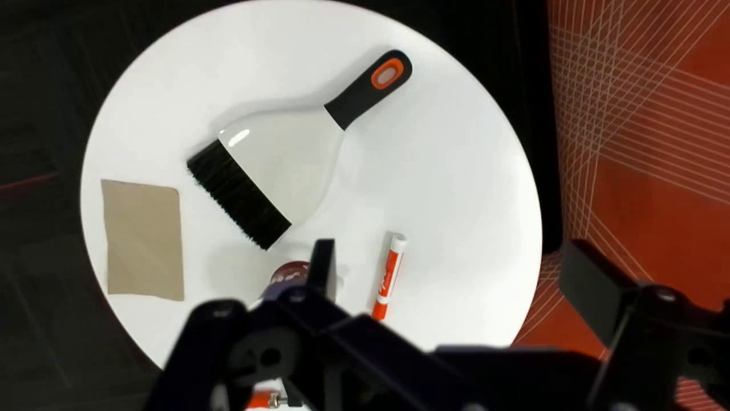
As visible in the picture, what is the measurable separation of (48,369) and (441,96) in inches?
79.49

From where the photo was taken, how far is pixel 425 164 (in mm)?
495

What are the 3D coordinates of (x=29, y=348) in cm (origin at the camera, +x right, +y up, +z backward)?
(-135.9, -56.7, -168.3)

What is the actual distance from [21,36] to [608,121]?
157.0cm

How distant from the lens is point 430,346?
1.873 feet

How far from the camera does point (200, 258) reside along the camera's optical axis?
0.570 metres

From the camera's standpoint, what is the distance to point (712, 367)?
0.371ft

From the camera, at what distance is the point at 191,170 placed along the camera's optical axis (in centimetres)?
51.5

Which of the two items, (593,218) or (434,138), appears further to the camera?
(593,218)

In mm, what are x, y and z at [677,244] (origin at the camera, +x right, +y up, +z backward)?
(564, -68, -764)

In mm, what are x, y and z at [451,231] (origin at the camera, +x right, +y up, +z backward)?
(103, -30, -515)

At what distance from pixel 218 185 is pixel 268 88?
0.440 feet

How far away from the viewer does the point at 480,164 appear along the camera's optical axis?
1.604 feet

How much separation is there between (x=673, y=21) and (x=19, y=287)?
6.868 ft

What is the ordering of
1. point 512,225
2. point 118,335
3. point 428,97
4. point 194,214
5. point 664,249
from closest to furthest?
point 428,97 < point 512,225 < point 194,214 < point 664,249 < point 118,335

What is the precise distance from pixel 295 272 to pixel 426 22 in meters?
0.923

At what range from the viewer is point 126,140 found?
52.5cm

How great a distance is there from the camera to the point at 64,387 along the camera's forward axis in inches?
68.47

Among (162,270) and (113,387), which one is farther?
(113,387)

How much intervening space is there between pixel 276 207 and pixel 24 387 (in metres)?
1.989

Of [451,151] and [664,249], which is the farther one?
[664,249]

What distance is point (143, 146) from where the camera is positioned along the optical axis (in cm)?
52.5

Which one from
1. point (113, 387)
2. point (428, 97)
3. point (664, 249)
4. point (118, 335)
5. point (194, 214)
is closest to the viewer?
point (428, 97)
